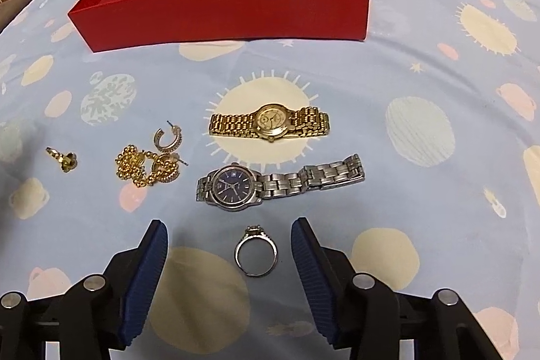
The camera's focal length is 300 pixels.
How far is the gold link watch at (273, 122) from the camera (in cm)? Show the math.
Actual size: about 6.9 cm
Edges: (209, 122), (329, 122)
Size in pixels = 329 - 209 = 120 px
Depth = focal length * actual size / size in pixels = 300 * 6.9 / 120 = 17.2 cm
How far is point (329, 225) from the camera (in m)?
0.132
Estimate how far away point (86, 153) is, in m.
0.189
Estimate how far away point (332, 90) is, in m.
0.171
